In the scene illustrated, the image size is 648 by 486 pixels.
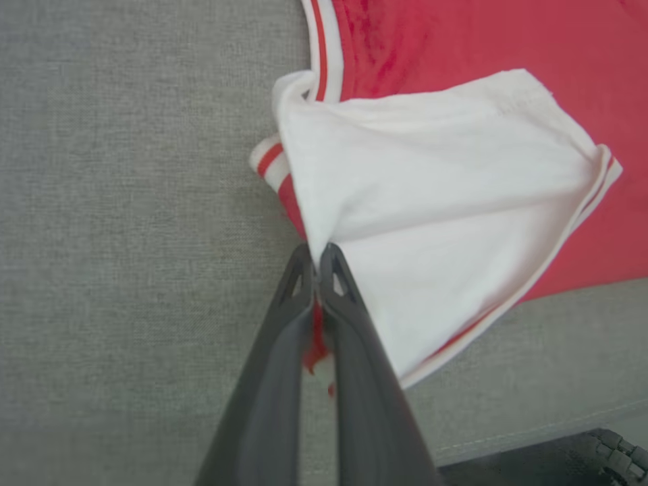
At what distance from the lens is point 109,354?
0.127 m

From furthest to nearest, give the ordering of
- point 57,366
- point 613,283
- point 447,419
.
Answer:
point 613,283
point 447,419
point 57,366

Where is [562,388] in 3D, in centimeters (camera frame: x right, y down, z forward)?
(12.4, 7.6, 17.6)

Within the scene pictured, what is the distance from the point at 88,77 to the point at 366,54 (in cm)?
13.1

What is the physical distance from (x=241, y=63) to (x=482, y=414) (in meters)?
0.205

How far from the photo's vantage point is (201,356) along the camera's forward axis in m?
0.135

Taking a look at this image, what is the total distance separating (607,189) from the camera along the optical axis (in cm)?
18.7

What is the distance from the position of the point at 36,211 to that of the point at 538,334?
0.238 metres

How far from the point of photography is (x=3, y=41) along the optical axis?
12.9 cm

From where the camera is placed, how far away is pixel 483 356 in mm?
165

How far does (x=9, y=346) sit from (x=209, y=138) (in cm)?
11.5

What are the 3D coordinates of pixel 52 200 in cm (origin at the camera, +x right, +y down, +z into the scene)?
(-11.0, -1.7, 12.6)

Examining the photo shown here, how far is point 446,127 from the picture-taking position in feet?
0.535

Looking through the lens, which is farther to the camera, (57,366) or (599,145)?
(599,145)

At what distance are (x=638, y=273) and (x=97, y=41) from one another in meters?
0.306

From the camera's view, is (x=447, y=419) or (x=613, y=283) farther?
(x=613, y=283)

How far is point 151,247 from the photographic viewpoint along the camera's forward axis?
0.133 m

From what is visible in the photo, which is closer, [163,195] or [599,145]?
[163,195]

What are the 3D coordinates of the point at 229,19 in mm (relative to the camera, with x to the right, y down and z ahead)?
(-46, -109, 154)

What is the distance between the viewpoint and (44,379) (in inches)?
4.74

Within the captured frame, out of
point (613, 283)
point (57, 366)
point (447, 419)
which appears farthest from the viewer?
point (613, 283)

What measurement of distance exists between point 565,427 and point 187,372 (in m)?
0.191

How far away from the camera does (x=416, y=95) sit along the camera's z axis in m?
0.165
